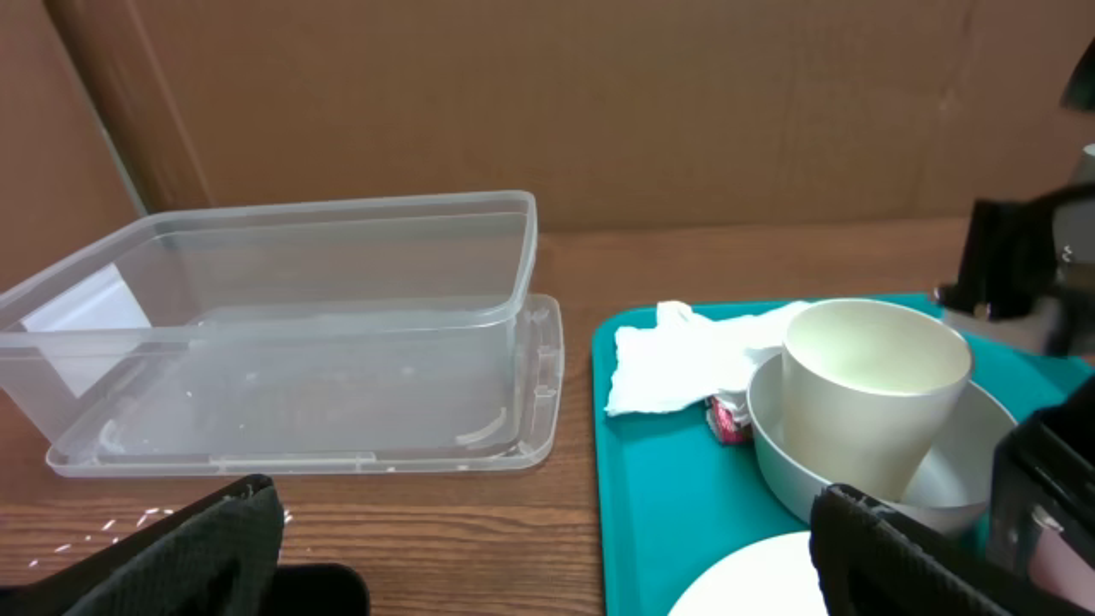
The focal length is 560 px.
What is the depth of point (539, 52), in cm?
53.1
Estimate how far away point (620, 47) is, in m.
0.523
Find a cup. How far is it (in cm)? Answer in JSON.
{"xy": [876, 360], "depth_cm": 26.6}
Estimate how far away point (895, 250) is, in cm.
52.0
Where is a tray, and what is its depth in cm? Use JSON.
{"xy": [690, 505], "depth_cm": 28.8}
